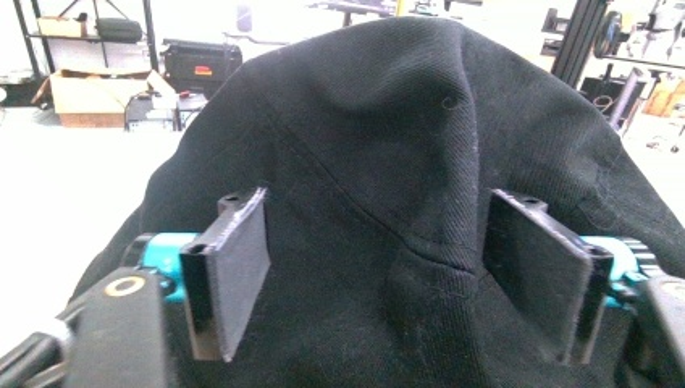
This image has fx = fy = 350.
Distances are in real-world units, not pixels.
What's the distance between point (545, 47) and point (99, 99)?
About 3.69 metres.

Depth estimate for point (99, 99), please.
About 2.07 metres.

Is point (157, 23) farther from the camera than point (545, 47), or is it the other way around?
Point (545, 47).

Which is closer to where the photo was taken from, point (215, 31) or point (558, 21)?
Point (215, 31).

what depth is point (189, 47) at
About 2.44 metres.

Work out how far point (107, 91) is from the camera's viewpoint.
About 2.07 metres.

